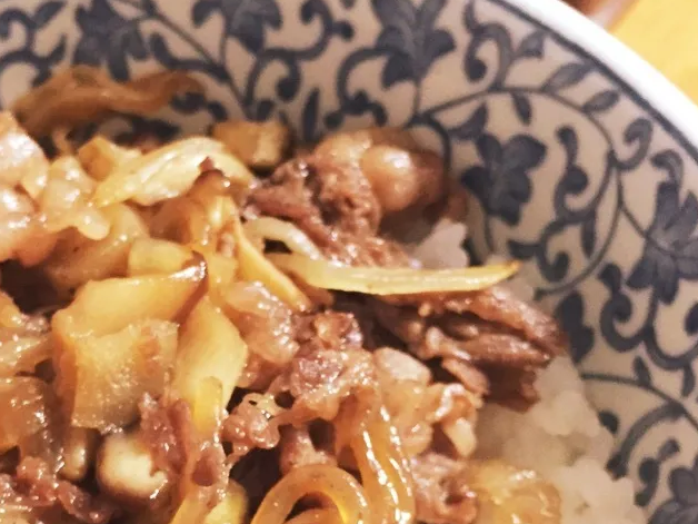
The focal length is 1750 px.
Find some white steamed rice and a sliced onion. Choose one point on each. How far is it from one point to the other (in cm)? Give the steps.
White steamed rice: at (574, 473), depth ≈ 21.5 cm
Sliced onion: at (392, 277), depth ≈ 21.5 cm
Gap in the image plane ≈ 3.3 cm
Depth gap = 21.5 - 21.5 = 0.0 cm
Straight-line distance = sqrt(gap in the image plane^2 + depth gap^2) = sqrt(3.3^2 + 0.0^2) = 3.3 cm
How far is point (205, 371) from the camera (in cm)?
20.3
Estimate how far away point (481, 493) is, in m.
0.216
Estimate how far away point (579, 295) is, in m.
0.219
